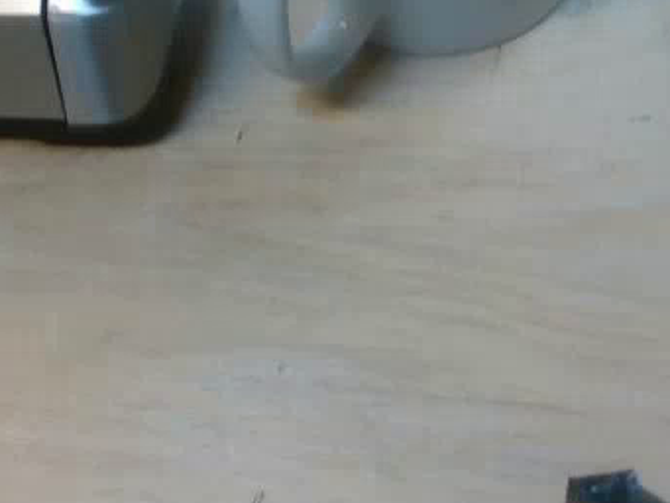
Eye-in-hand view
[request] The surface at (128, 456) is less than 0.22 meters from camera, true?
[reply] No.
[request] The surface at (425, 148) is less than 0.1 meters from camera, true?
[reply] No.
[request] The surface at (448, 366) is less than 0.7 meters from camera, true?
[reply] Yes.
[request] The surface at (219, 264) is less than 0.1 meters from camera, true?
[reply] No.
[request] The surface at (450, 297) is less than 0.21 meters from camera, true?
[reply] No.
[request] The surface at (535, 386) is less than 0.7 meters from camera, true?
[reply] Yes.
